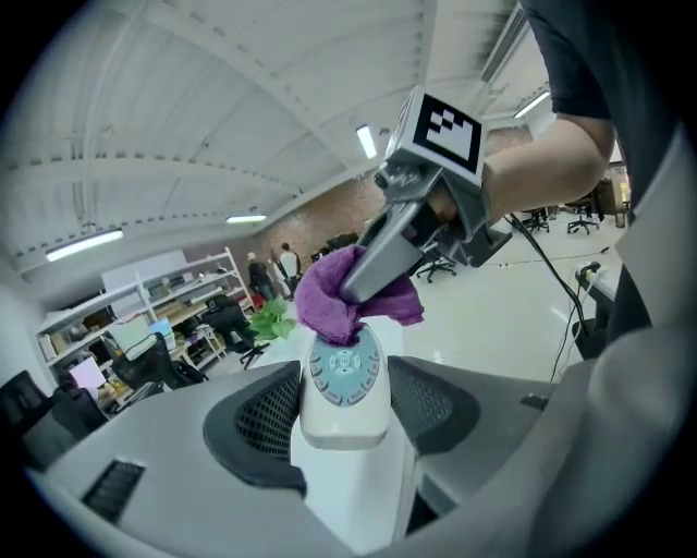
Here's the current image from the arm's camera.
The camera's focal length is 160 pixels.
Question: In the actual world, the spot at 231,368 is how far from the spot at 305,266, in cm?
Answer: 343

Question: How much farther into the scene does the spot at 279,220 lie than the spot at 220,202, in cm?
Answer: 191

Question: Distance between the white remote control located at 343,376 and the spot at 279,220 please
[cm]
Answer: 550

Question: how much farther is the spot at 346,288 compared to the spot at 347,423
[cm]
Answer: 6

